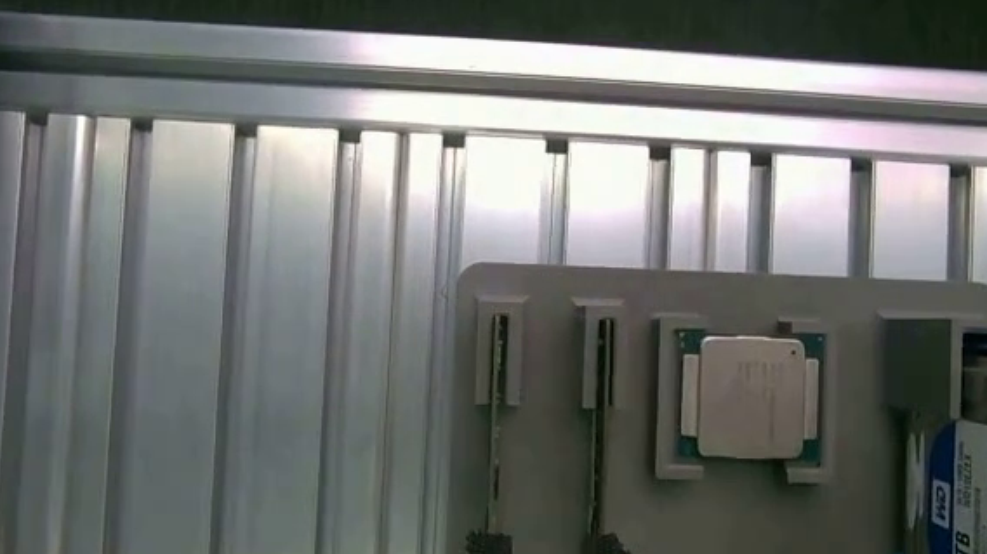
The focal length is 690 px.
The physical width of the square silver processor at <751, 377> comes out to 0.037 meters.
